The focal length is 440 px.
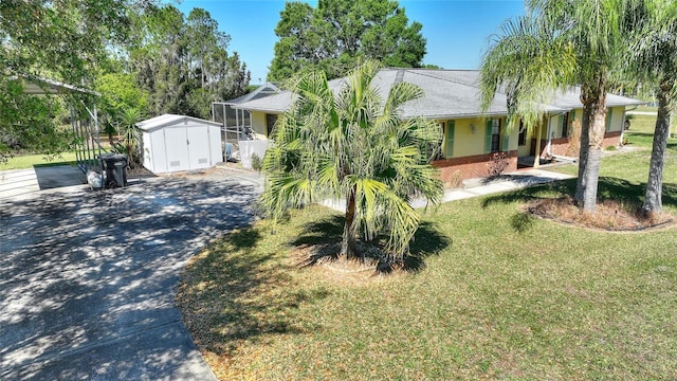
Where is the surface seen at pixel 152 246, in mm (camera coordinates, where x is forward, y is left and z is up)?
(9438, 4016, -1201)

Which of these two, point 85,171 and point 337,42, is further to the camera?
point 337,42

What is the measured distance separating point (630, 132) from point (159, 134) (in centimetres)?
3178

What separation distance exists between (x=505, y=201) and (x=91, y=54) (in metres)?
11.1

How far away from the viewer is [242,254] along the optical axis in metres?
8.99

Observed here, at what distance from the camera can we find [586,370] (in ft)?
17.0

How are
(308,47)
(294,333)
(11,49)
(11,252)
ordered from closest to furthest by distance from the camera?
(294,333)
(11,49)
(11,252)
(308,47)

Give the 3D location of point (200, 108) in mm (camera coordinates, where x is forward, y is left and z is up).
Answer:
(29578, 9359, 5558)

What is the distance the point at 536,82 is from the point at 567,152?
13.5 meters

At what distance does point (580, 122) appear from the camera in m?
20.9

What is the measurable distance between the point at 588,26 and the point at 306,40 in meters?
35.4

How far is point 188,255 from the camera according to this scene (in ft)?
29.4

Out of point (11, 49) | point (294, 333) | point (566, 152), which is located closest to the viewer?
point (294, 333)

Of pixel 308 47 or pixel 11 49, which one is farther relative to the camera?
pixel 308 47

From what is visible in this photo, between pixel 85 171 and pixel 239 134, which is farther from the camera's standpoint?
pixel 239 134

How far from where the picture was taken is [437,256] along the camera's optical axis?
884 centimetres

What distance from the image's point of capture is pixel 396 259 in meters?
8.55

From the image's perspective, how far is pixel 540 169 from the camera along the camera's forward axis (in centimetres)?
1816

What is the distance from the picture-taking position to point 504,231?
10383mm

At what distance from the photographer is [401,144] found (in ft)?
25.0

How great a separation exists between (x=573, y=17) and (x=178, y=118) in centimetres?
1457

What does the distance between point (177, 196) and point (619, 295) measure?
12.0 m

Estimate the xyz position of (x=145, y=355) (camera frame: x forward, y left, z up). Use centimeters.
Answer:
(551, 244, -208)
